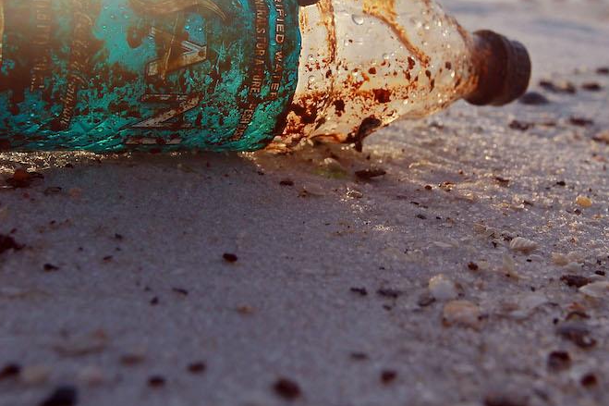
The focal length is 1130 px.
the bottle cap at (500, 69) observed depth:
45.4 cm
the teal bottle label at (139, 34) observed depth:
36.1 cm
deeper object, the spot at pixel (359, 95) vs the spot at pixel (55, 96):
the spot at pixel (359, 95)
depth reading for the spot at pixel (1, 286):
32.2 cm
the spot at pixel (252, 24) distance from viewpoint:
37.5 cm
